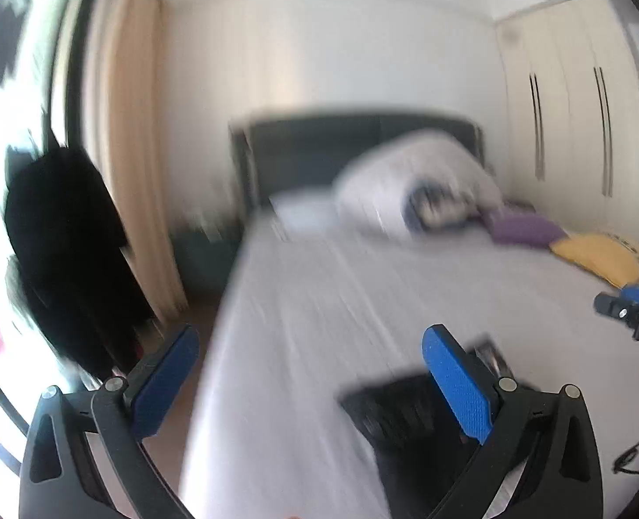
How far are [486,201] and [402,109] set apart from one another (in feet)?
3.74

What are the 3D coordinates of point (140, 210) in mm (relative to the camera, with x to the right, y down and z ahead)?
(-1059, -287, 1345)

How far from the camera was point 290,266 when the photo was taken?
106.6 centimetres

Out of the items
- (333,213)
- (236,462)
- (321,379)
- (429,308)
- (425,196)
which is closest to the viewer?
(236,462)

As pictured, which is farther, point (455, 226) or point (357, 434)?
point (455, 226)

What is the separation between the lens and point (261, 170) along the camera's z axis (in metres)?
1.78

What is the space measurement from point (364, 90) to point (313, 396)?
204.4cm

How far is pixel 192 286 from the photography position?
1741 mm

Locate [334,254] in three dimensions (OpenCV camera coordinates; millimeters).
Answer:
(65, -23, 1162)

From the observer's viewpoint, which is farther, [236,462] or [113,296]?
[113,296]

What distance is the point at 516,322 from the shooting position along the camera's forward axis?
0.54m

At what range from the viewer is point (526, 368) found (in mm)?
400

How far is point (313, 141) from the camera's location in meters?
1.77

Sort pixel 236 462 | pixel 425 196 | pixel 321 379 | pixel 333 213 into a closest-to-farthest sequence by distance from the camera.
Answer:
1. pixel 236 462
2. pixel 321 379
3. pixel 425 196
4. pixel 333 213

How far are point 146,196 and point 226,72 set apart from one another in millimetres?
1100

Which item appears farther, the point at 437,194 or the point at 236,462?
the point at 437,194

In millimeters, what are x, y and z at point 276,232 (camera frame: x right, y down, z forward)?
(-243, -157, 1544)

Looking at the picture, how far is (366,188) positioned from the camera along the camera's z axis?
114.0cm

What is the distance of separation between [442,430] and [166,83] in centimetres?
243.1

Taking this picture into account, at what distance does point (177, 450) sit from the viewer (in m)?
0.84

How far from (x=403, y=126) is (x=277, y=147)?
3.117 feet

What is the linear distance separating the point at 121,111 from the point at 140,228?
0.72m

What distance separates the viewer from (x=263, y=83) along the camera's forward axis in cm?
167.2
